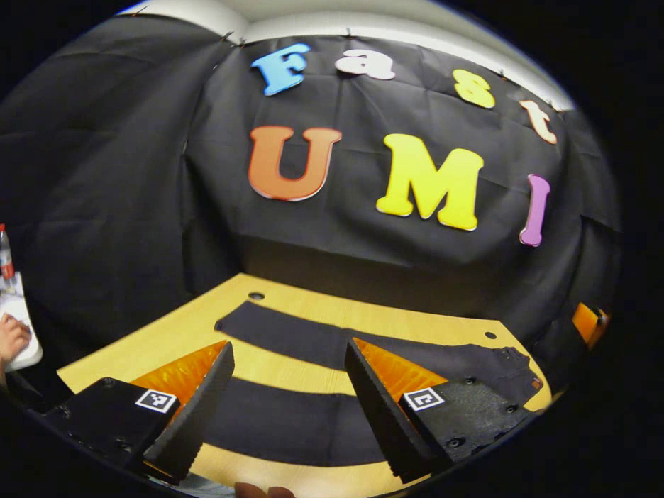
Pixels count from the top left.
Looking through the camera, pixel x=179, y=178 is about 67 centimeters away.
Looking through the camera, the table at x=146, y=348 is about 27 centimeters away.
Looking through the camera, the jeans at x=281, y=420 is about 22 centimeters away.
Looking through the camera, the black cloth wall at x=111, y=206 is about 45 centimeters away.
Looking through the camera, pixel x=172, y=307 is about 69 centimeters away.
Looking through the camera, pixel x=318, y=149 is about 65 centimeters away.
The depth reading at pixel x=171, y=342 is 31 centimeters.
